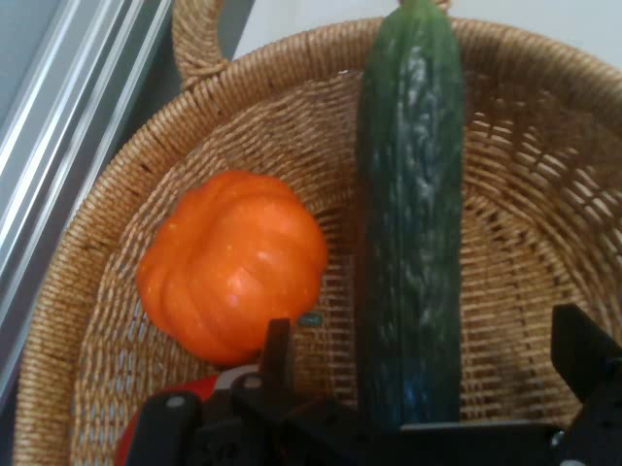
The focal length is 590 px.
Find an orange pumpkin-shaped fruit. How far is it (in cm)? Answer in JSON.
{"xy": [233, 263], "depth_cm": 20.6}
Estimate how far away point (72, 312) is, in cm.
23.1
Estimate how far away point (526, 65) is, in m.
0.218
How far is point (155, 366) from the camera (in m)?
0.248
